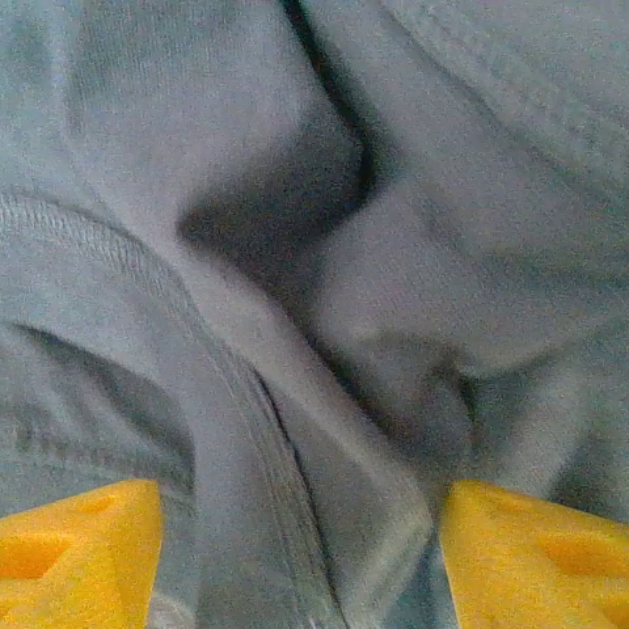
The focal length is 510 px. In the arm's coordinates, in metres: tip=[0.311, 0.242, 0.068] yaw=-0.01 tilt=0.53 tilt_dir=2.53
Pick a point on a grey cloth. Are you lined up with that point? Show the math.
Grey cloth: pixel (307, 265)
Where the gripper would land: (309, 493)
Error right in the picture ≈ -0.005 m
Error up in the picture ≈ 0.042 m
Picture right, in the arm's axes = (cos(yaw), sin(yaw)) = (cos(-0.01), sin(-0.01)) = (1.000, -0.010)
Picture up, in the arm's axes = (-sin(yaw), cos(yaw)) = (0.010, 1.000)
Move = error right × picture right + error up × picture up = -0.005 × (1.000, -0.010) + 0.042 × (0.010, 1.000) = (-0.005, 0.042) m
Target = tip + move = (0.311, 0.242) + (-0.005, 0.042) = (0.306, 0.284) m
Length of the move = √((-0.005)² + 0.042²) = 0.042 m
Lined up (within 0.02 m)? 0.042 ≥ 0.02, so no
